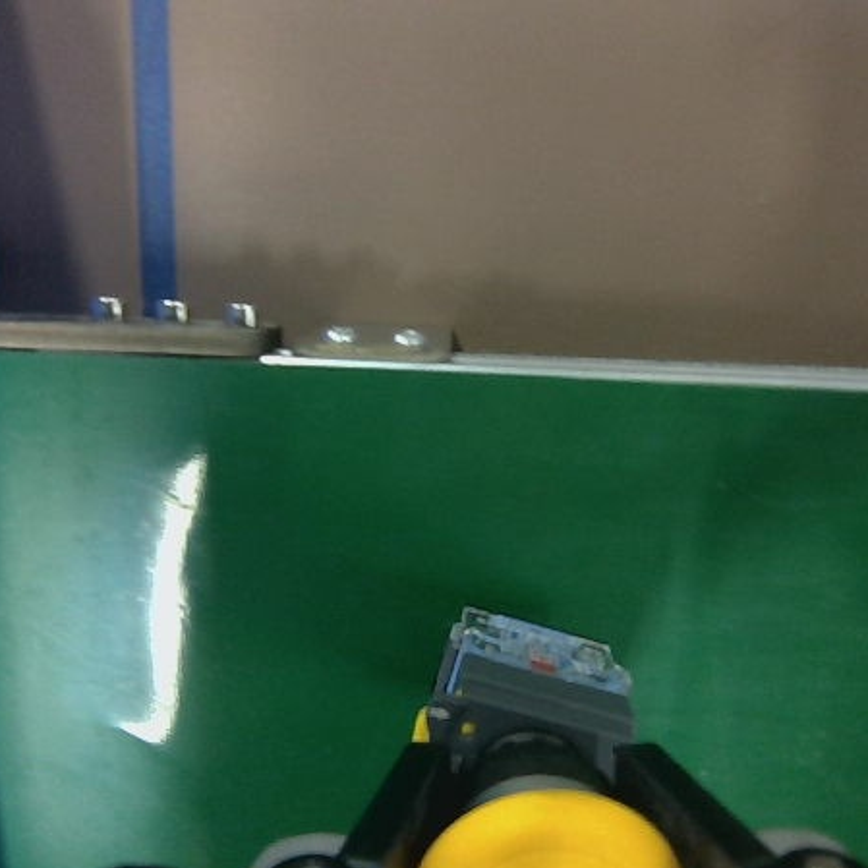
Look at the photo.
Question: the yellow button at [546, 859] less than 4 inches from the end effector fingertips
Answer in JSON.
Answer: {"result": true}

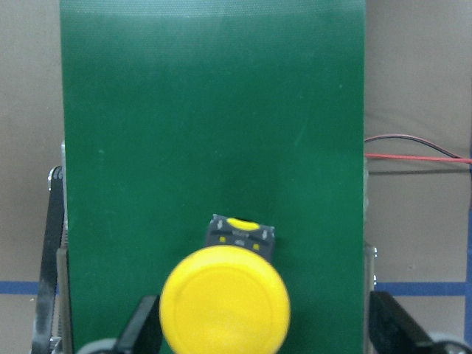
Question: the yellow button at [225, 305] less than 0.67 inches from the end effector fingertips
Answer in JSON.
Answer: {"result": false}

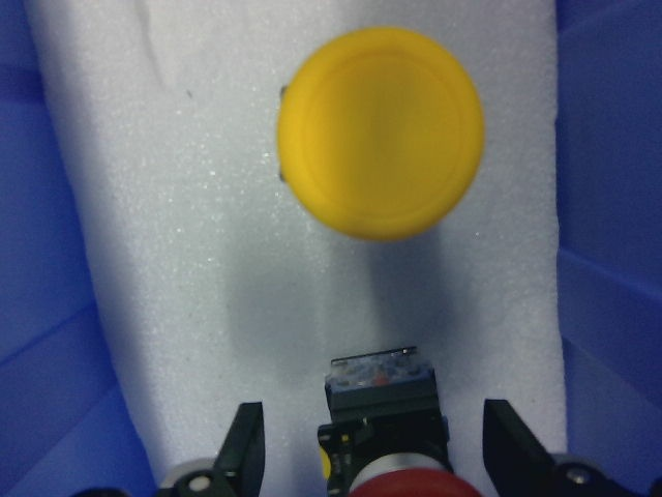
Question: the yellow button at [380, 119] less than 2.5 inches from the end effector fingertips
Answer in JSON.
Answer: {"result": false}

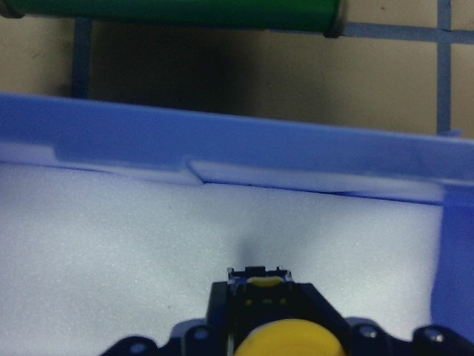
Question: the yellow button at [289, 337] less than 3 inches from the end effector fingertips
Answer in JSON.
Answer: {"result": true}

